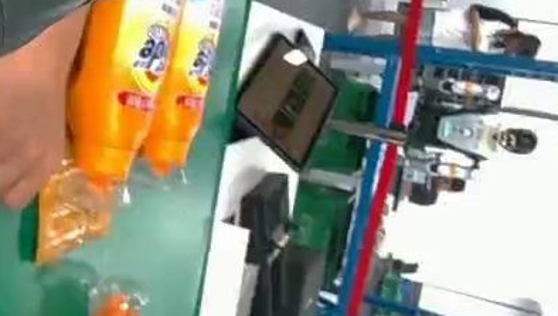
What's the camera depth reading for the spot at pixel column 20, row 121?
Options: 0.40m | 1.88m | 0.86m | 0.18m
0.40m
What depth does the camera see the spot at pixel column 31, row 135 at?
Options: 2.73m | 0.77m | 1.45m | 0.41m
0.41m
The spot at pixel column 54, row 40 is how far from the camera?
Options: 0.88m | 1.86m | 0.41m
0.41m
If you measured straight from the spot at pixel column 13, row 67 to the spot at pixel column 31, row 135 with a ruler, what would you get?
Options: 0.03m | 0.05m
0.05m
Tell me if the spot at pixel column 13, row 67 is nearer to the camera than 0.19m.
Options: No | Yes
No
In the actual world, the spot at pixel column 54, row 94 is how far from the spot at pixel column 74, row 175?
Options: 0.12m | 0.06m
0.12m
distance the spot at pixel column 43, row 77 and the spot at pixel column 20, row 121
Options: 0.06m | 0.17m | 0.10m | 0.04m
0.04m
